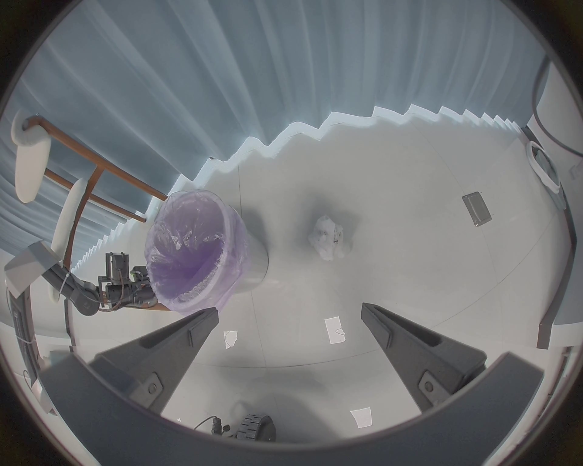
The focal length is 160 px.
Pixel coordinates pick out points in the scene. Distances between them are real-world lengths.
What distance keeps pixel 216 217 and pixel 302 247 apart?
0.868 ft

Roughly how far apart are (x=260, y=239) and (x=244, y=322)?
0.847 ft

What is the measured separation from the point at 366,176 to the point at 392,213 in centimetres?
15.3

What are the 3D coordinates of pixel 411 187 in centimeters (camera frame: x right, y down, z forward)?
(40.0, -15.0, 42.9)

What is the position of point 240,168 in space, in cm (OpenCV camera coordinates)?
(-21.6, -27.7, 62.5)

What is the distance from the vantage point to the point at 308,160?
0.553m

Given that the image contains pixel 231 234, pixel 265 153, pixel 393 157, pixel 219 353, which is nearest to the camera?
pixel 231 234

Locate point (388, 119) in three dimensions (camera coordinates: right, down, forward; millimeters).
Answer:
(442, -515, 543)

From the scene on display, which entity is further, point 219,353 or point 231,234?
point 219,353

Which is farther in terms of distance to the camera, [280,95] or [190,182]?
[190,182]

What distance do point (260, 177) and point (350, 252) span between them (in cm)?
41.9

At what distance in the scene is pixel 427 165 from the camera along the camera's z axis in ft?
1.431

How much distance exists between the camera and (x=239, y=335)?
0.408m

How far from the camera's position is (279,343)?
37.9 cm

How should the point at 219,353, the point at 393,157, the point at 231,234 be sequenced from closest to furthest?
1. the point at 231,234
2. the point at 219,353
3. the point at 393,157

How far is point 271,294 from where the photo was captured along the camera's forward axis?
430 mm

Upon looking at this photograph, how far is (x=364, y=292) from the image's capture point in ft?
1.232

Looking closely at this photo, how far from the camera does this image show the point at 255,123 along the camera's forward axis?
1.637 ft

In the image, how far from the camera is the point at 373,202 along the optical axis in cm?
44.6

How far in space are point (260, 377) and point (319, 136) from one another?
87.7 cm

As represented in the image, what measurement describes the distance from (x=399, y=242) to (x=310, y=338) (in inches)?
14.19

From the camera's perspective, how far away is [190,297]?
21.2 centimetres

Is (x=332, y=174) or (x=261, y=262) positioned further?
(x=332, y=174)
